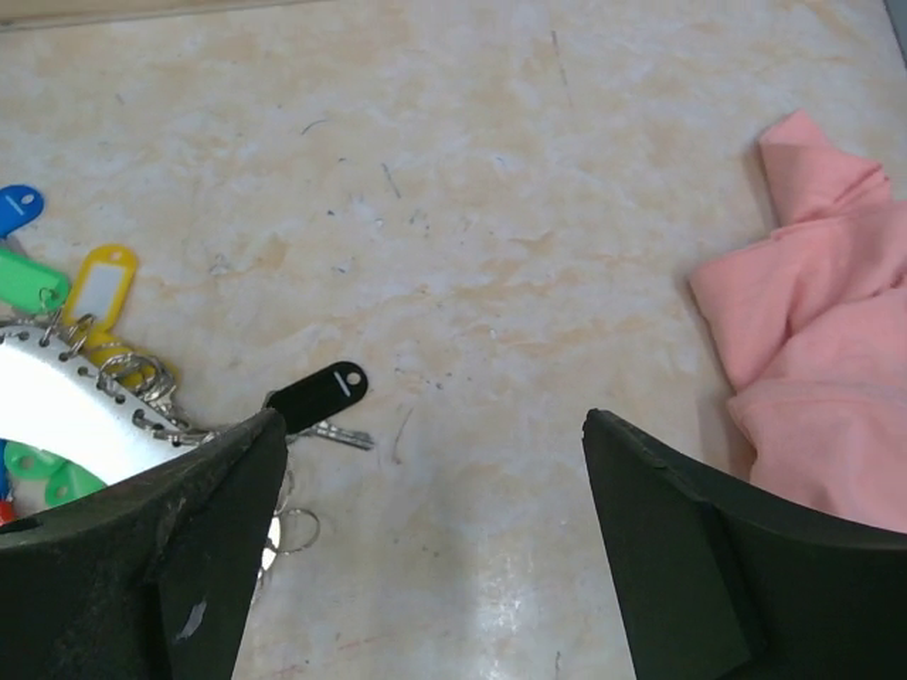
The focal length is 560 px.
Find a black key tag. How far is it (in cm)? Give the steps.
Location: (337, 386)
Endpoints: (309, 377), (327, 416)
Size in pixels = √((327 - 309)² + (416 - 377)²) = 43 px
Physical size ≈ 2.1 cm
Depth = focal length × physical size / size in pixels = 560 × 2.1 / 43 = 27.3 cm
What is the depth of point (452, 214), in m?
0.304
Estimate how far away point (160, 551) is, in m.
0.082
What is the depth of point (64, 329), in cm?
24.4
